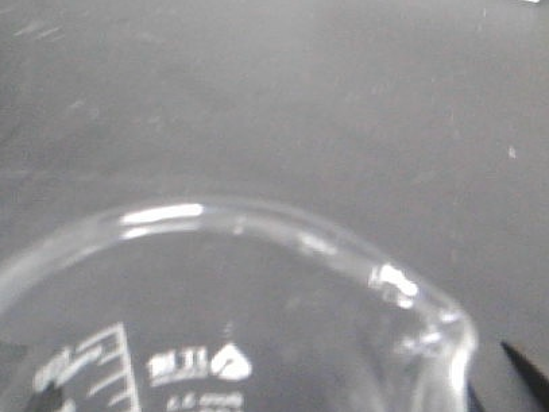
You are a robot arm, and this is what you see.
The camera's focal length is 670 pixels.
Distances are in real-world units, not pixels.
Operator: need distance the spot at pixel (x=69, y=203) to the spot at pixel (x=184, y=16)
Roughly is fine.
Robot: 15 cm
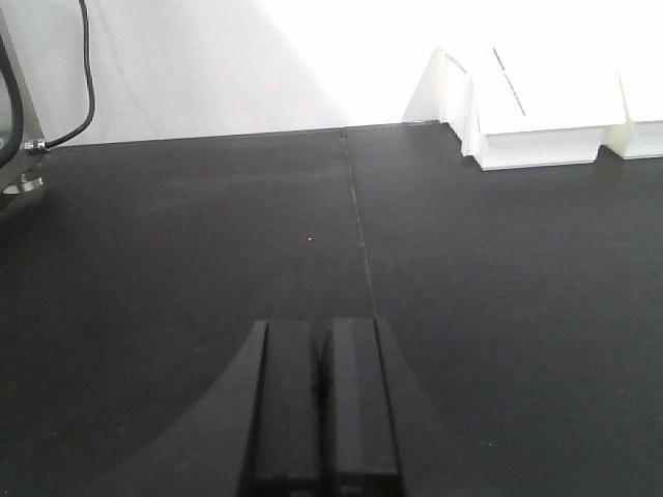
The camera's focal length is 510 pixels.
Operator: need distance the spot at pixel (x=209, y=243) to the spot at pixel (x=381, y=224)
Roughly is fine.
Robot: 17 cm
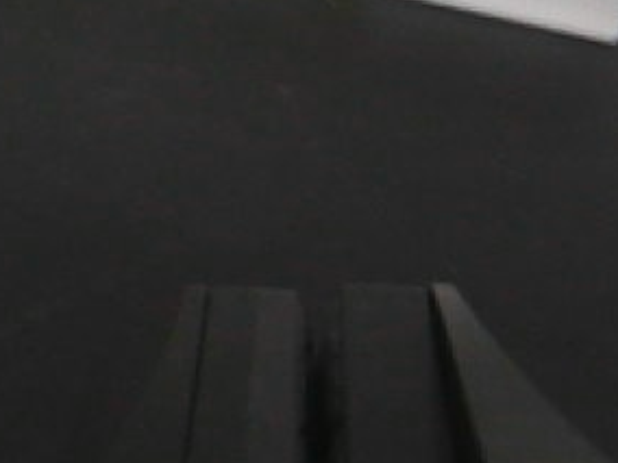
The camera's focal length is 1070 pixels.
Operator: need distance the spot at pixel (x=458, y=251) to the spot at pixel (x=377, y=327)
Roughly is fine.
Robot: 32 cm
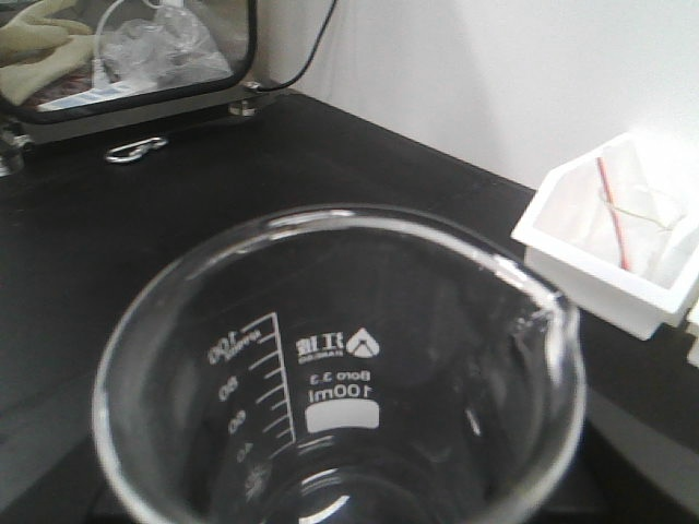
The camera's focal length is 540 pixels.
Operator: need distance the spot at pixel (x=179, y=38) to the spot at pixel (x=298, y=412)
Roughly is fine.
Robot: 89 cm
